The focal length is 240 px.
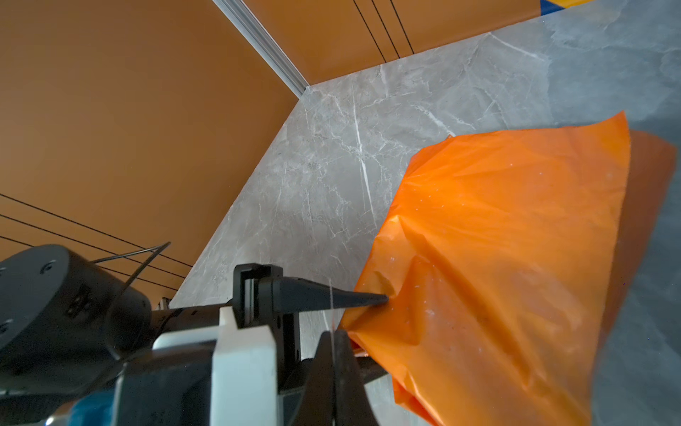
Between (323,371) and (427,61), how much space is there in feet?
1.540

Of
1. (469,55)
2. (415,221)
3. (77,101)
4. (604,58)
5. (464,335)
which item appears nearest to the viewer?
(464,335)

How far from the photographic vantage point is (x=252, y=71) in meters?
0.693

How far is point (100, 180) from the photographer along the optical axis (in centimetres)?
54.6

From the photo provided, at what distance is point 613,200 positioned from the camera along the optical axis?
0.123m

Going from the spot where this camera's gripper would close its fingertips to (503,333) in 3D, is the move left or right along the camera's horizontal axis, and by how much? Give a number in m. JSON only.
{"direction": "right", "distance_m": 0.088}

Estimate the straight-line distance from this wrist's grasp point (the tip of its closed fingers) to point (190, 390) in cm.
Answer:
4.8

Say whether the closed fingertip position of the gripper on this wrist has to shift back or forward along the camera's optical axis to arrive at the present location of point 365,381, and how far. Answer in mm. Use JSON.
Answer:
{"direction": "forward", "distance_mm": 50}

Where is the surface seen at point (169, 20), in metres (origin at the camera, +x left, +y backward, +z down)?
(0.389, -0.565, -0.411)

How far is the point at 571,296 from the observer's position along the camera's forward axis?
114mm

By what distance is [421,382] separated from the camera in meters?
0.124

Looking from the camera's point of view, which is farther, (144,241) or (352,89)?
(144,241)

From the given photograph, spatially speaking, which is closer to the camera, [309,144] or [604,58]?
[604,58]

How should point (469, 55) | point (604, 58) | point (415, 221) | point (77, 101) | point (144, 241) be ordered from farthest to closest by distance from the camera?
point (144, 241), point (77, 101), point (469, 55), point (604, 58), point (415, 221)

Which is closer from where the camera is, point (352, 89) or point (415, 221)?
point (415, 221)

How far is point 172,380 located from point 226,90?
726 millimetres

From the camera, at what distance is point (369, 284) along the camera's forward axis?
18.9 centimetres

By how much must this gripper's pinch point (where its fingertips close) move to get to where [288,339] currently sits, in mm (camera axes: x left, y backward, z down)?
(33, -89, 46)

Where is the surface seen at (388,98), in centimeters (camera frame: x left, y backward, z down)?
(-10.1, -43.4, -18.2)

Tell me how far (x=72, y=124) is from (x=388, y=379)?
736 mm

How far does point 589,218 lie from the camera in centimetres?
12.4

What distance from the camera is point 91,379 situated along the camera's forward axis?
12.5cm

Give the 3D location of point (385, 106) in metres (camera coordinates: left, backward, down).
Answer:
(-0.094, -0.429, -0.166)

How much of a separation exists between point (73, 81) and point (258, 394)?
28.58 inches

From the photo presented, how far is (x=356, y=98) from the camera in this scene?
0.508 metres

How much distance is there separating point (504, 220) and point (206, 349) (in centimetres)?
16.5

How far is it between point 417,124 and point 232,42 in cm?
58.5
